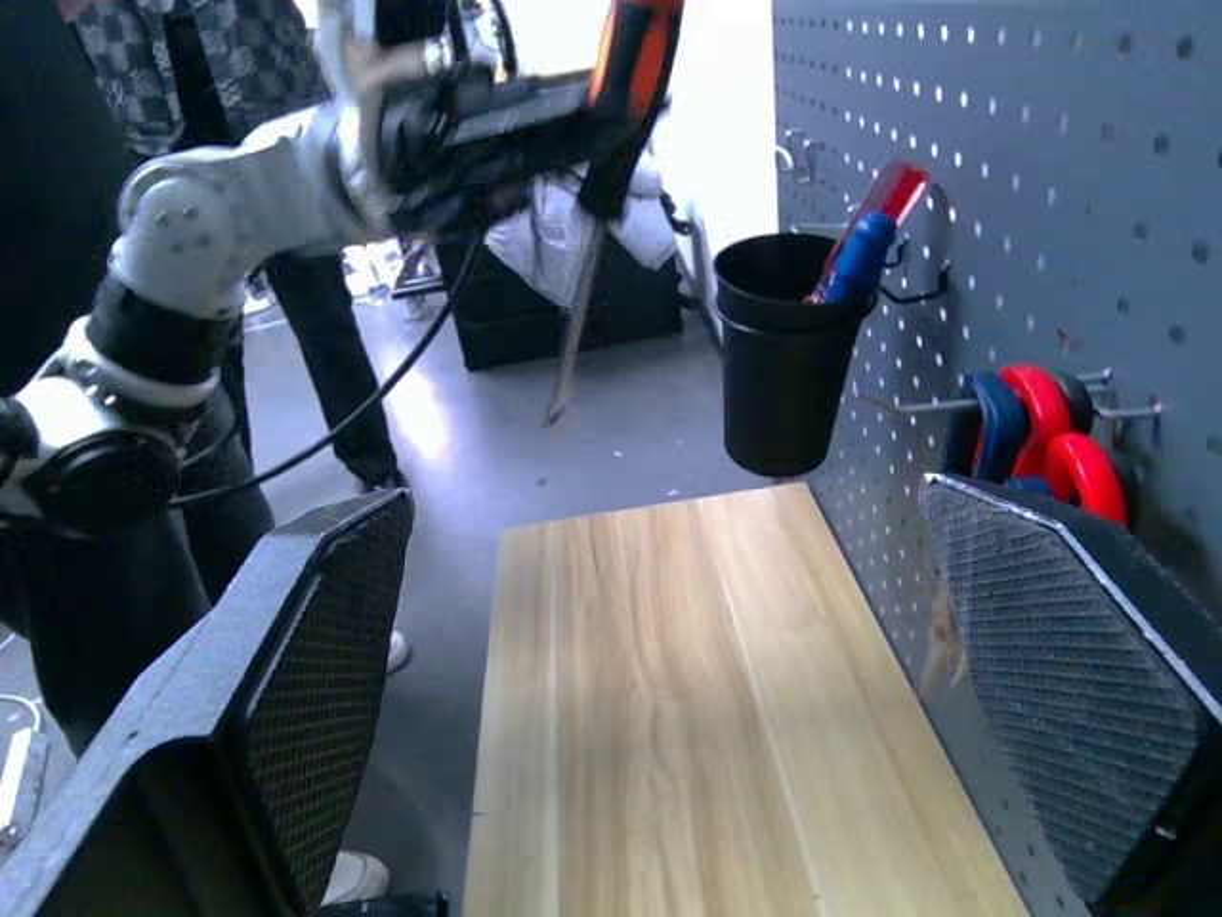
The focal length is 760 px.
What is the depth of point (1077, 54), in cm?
23.7
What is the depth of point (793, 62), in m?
0.511
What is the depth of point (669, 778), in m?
0.455
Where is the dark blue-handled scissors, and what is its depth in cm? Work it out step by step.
Pixel: (999, 425)
Edge pixels: (953, 418), (1026, 436)
Size in the image = √((1026 − 953)² + (436 − 418)²) = 75 px
True size ≈ 2.3 cm
Depth = focal length × true size / size in the image = 760 × 2.3 / 75 = 23.3 cm
